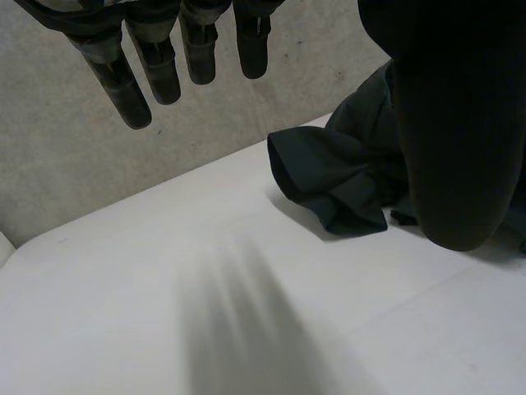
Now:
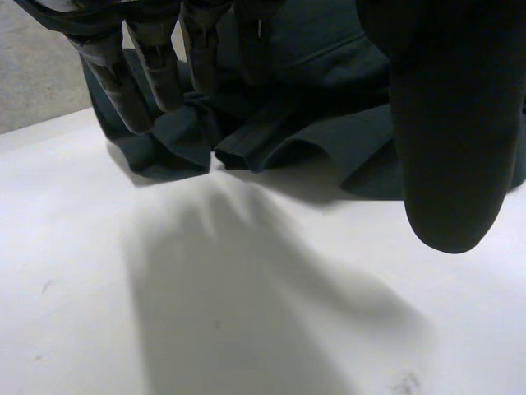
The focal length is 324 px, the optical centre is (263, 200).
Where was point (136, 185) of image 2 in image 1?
[324, 240]
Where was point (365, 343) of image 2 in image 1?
out of view
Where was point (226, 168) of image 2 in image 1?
[399, 224]
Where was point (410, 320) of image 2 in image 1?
out of view
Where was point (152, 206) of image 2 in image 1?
[351, 260]
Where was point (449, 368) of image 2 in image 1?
out of view
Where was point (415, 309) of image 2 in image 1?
out of view
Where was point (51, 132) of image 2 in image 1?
[203, 183]
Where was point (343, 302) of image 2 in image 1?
out of view
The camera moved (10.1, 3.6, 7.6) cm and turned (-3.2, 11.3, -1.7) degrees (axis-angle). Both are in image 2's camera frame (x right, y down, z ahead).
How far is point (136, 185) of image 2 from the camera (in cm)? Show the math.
Match in image 1: (324, 240)
Lens distortion: small
Corrected for the turn = (324, 240) rotated by (3.2, -11.3, 1.7) degrees = (258, 222)
Parallax in x = 258 - 136 = 122 px
Pixels from centre = 258 - 263 = -5 px
Depth = (focal length * move right - pixels from centre * move ahead) / parallax = (324 * 10.1 - (-5) * 7.6) / 122 = (3272.4 - (-38)) / 122 = 3310.4 / 122 = 27.1 cm
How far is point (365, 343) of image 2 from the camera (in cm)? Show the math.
Match in image 1: out of view, so can't triangulate
Depth: about 12.3 cm
